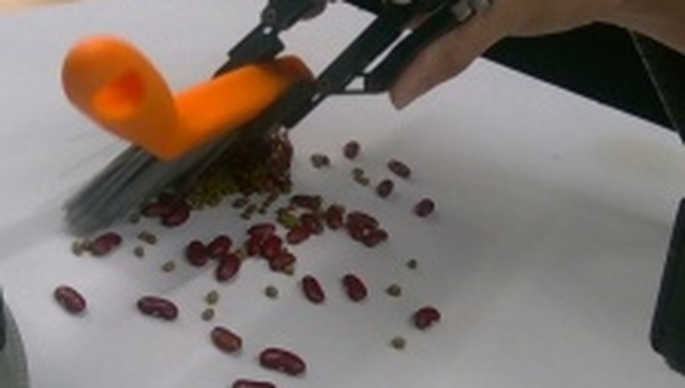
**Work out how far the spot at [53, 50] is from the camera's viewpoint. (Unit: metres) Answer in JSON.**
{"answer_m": 0.429}

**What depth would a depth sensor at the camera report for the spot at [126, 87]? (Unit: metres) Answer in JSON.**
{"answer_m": 0.182}

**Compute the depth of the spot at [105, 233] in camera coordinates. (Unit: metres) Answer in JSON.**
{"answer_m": 0.287}

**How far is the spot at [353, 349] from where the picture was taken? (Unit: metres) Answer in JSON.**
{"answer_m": 0.271}

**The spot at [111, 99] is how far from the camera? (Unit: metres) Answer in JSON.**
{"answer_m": 0.181}

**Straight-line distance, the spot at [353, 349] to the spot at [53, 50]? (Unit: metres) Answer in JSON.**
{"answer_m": 0.300}

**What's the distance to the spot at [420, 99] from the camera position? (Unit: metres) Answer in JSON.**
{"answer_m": 0.525}

